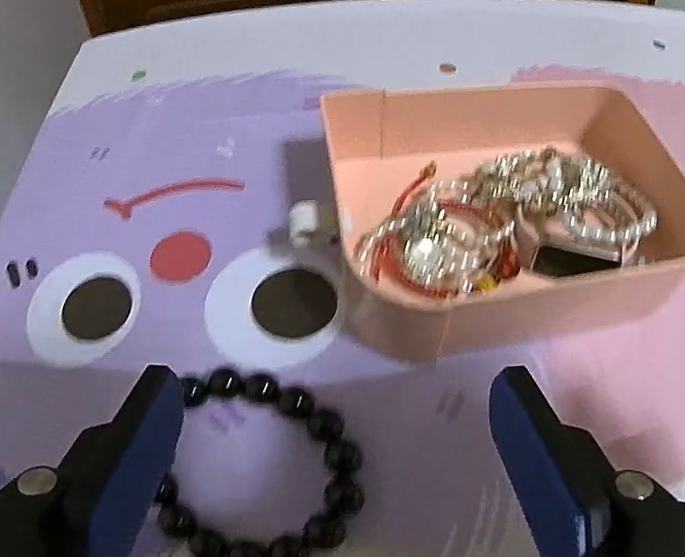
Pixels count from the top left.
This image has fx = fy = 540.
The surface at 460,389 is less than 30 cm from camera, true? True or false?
true
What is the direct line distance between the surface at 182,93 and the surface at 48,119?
roughly 10.8 cm
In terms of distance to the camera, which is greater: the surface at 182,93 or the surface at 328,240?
the surface at 182,93
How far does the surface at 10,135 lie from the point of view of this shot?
roughly 98.2 cm
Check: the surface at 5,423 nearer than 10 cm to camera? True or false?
false
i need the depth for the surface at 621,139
roughly 27.4 cm
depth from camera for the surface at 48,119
roughly 34.7 cm
